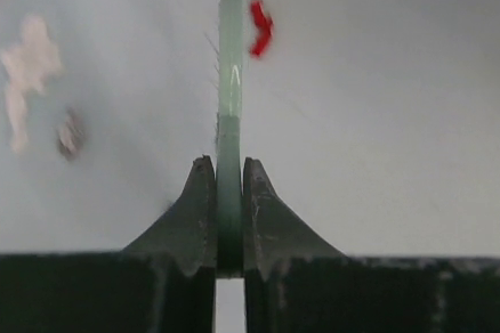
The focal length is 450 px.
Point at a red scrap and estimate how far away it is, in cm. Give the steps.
Pixel: (263, 21)
Endpoints: (261, 0), (261, 55)
Span in pixels = 55 - 0 = 55 px
Actual span ~ 5.2 cm
Depth = focal length * actual span / span in pixels = 450 * 5.2 / 55 = 42.5 cm
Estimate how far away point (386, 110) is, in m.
0.40
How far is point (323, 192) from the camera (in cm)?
41.2
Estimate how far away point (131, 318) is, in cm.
3.9
